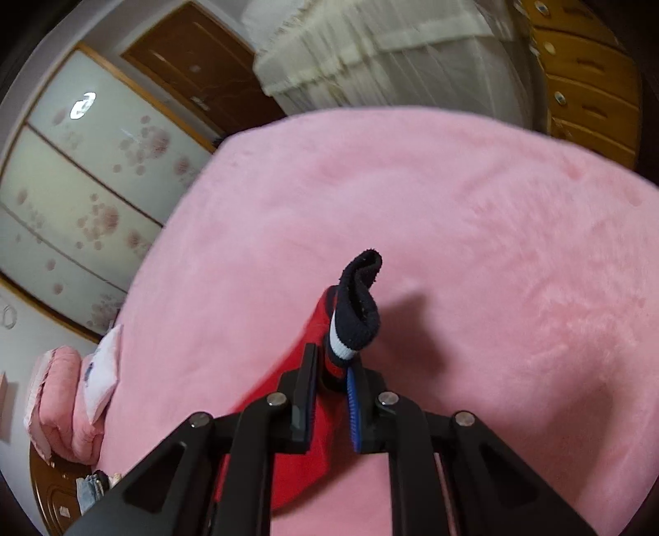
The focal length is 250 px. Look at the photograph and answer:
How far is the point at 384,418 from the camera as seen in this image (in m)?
0.073

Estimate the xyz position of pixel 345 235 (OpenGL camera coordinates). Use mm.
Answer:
(14, 45, -233)

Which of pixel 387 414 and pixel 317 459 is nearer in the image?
pixel 387 414

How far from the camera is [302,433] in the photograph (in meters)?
0.067

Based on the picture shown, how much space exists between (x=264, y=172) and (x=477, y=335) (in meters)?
0.467

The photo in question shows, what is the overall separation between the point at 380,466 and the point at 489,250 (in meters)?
0.158

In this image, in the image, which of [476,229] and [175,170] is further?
[175,170]

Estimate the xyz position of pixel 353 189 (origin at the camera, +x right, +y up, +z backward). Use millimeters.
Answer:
(25, 102, -257)

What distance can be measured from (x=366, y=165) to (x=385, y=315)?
7.10 inches

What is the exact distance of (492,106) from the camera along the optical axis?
19.81 inches

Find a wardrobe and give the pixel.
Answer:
(82, 186)

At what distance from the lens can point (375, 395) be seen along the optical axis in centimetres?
8.2

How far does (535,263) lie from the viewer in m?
0.122

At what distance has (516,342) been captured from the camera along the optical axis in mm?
114

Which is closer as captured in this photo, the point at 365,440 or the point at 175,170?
the point at 365,440

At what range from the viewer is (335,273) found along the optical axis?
0.723 feet

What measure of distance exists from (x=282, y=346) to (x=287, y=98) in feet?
5.757

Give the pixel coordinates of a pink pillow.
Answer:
(62, 404)

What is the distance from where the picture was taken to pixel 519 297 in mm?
123
